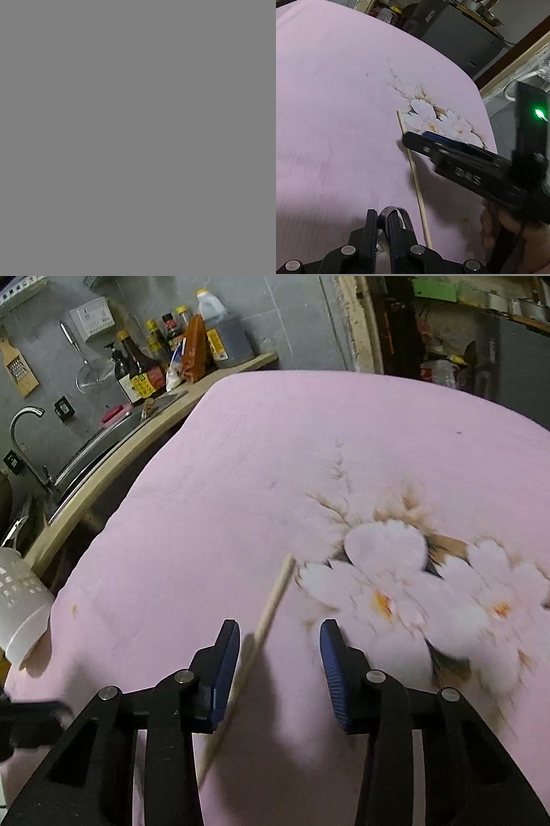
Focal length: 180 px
Which is at a greater distance from the camera, the metal utensil handle seen at [386, 212] or pixel [299, 151]? Return JSON.
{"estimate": "pixel [299, 151]"}

How much distance separates the camera from the pink flowered cloth seen at [302, 107]? Report lengths in meters. A rough figure will do. Return JSON.
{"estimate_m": 0.17}

Do you think the wooden chopstick seen at [419, 195] or pixel [503, 183] is closer to the camera? Return JSON.
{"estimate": "pixel [503, 183]"}

What is the depth value of the dark cabinet seen at [454, 31]? Report lengths in meters. A rough figure will do. Return JSON.
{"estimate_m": 0.93}

Pixel [387, 31] or pixel [424, 18]: which one is farther away from the camera? Return JSON.
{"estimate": "pixel [424, 18]"}

How much distance lies between pixel [433, 107] and the wooden chopstick seen at [419, 195], point to point? Report lengths in meters. A rough figure will do. Return JSON.
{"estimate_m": 0.16}

